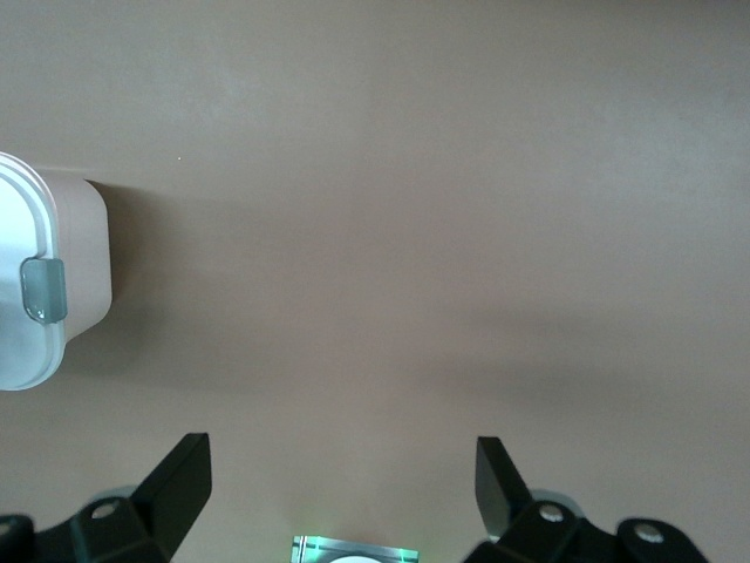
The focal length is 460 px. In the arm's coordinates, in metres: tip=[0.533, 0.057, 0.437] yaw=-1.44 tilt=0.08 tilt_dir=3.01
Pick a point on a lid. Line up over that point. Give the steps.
Lid: at (32, 270)
Going straight down, the gripper lands at: (373, 263)
Offset right in the picture ≈ -0.323 m
Offset up in the picture ≈ 0.021 m
Picture right, in the arm's axes = (cos(yaw), sin(yaw)) = (cos(-1.44), sin(-1.44)) = (0.130, -0.991)
Picture up, in the arm's axes = (-sin(yaw), cos(yaw)) = (0.991, 0.130)
Move = offset right · picture right + offset up · picture up = -0.323 · (0.130, -0.991) + 0.021 · (0.991, 0.130) = (-0.021, 0.323) m
New position = tip + move = (0.533, 0.057) + (-0.021, 0.323) = (0.512, 0.380) m
Length of the move = √((-0.021)² + 0.323²) = 0.324 m
Lined up before the move (within 0.02 m)? 0.324 ≥ 0.02, so no
